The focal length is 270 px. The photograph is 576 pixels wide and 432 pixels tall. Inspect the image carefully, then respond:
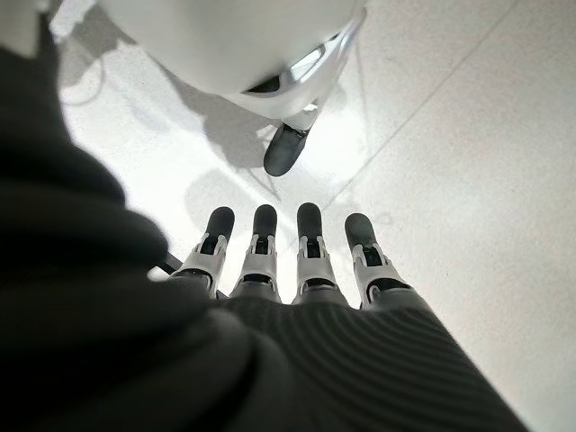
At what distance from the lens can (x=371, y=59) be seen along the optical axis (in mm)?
498

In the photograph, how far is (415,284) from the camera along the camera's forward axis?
2.003ft

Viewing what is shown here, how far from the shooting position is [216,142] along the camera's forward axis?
0.56 meters

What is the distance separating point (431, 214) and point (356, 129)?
9.52 inches

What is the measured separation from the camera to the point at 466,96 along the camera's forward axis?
0.50 metres

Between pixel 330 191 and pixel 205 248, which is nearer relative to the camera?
pixel 205 248

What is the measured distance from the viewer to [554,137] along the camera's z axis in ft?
1.63

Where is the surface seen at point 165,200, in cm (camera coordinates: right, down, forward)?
(-22.4, -4.0, 60.2)

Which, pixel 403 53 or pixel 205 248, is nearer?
pixel 205 248

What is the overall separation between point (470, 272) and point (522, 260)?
10.8 cm

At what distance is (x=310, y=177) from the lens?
566 millimetres

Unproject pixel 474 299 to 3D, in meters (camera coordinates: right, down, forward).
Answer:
(0.479, 0.186, 0.608)

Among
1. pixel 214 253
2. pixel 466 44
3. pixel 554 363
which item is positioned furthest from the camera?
pixel 554 363

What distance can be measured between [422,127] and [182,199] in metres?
0.52

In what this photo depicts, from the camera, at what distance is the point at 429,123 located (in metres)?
0.52

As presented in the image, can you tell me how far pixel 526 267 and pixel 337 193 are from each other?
448 millimetres

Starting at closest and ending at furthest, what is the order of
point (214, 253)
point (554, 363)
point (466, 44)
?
point (214, 253) → point (466, 44) → point (554, 363)

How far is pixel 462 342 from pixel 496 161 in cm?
42.7

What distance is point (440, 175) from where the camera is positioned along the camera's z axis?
1.778ft

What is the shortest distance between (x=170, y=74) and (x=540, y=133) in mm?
723

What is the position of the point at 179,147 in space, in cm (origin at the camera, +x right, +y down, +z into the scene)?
(-18.1, -15.0, 56.8)

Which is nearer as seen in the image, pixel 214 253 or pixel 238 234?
pixel 214 253

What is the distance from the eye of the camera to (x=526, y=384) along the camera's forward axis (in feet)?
2.15
